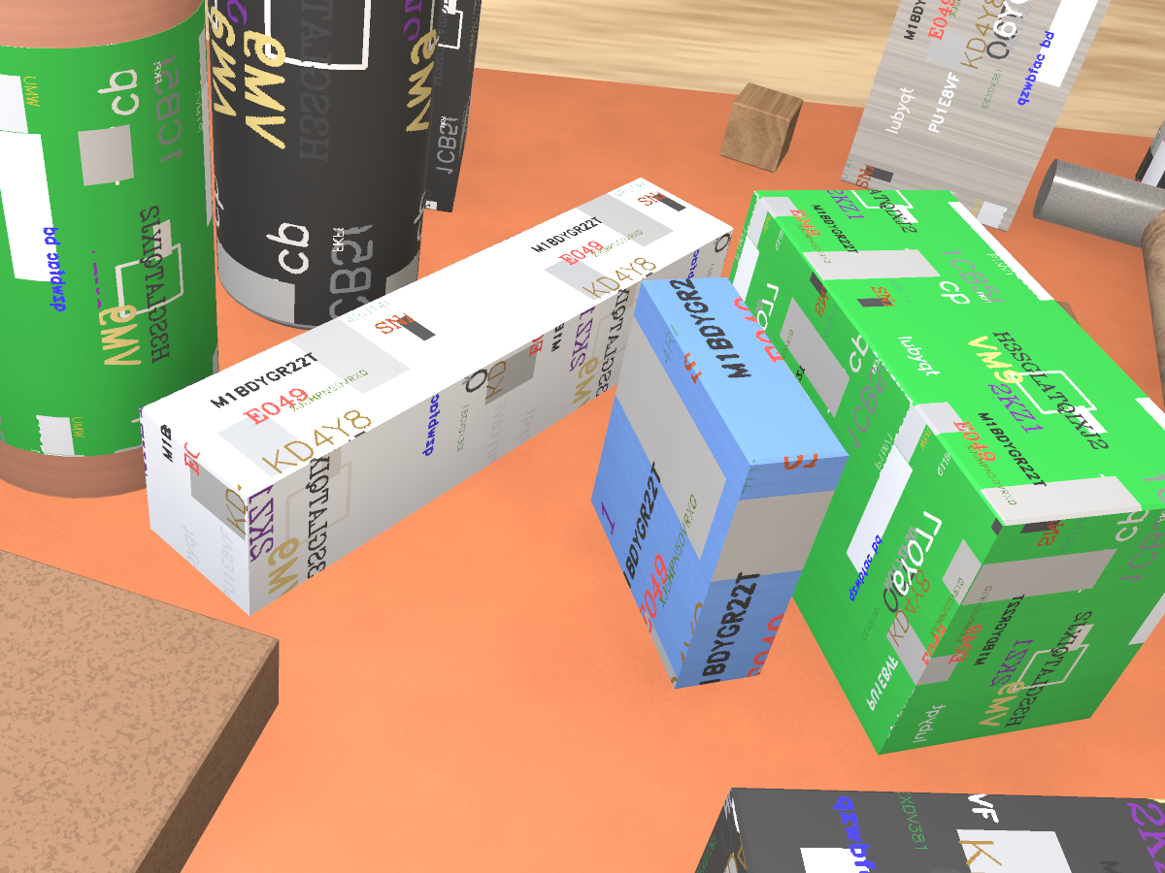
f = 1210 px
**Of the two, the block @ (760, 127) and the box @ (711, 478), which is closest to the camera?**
The box.

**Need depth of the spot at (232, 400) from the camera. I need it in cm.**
About 29.5 centimeters.

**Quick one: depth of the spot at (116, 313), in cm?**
About 28.7 centimeters.

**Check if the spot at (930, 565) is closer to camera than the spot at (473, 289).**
Yes.

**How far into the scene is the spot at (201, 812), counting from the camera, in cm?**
About 24.8 centimeters.

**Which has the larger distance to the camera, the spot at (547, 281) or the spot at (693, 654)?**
The spot at (547, 281).

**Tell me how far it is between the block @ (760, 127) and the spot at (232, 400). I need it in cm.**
About 30.3 centimeters.

